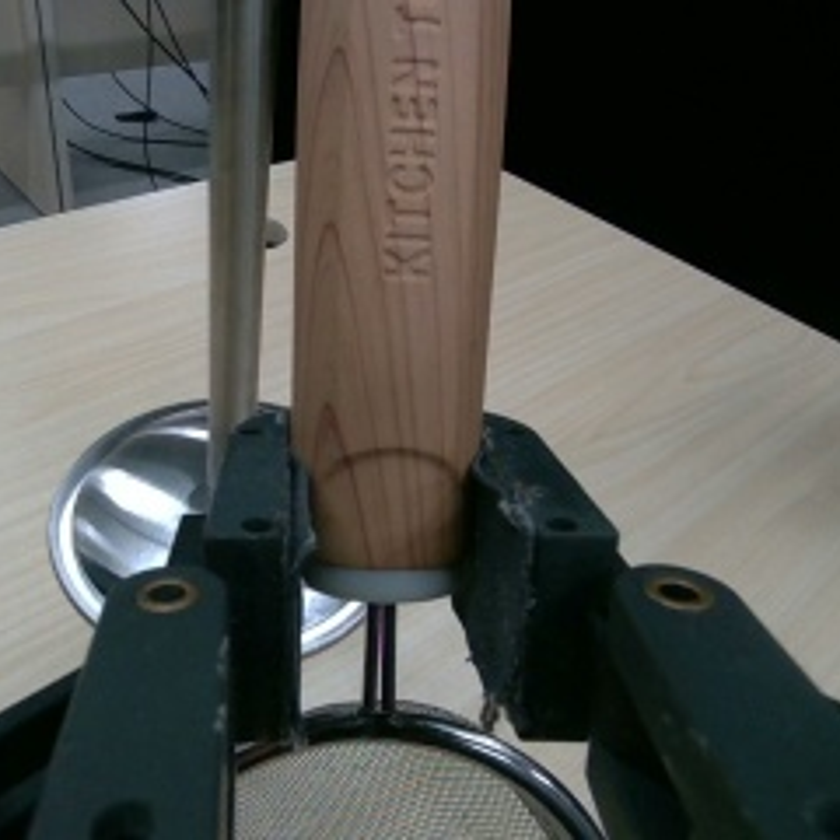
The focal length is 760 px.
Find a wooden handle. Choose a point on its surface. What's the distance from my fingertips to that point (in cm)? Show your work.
Where the fingertips would meet: at (380, 471), depth ≈ 11.4 cm
Wooden handle: at (397, 264), depth ≈ 8.8 cm
Ahead = object depth - fingertip depth = 8.8 - 11.4 = -2.6 cm
Right of the fingertips ≈ 0.0 cm
Down from the fingertips ≈ -2.6 cm
Total distance = sqrt(ahead^2 + right^2 + down^2) = sqrt((-2.6)^2 + 0.0^2 + (-2.6)^2) = 3.7 cm
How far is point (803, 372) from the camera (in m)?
0.480
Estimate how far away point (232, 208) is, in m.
0.238
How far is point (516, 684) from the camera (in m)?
0.082
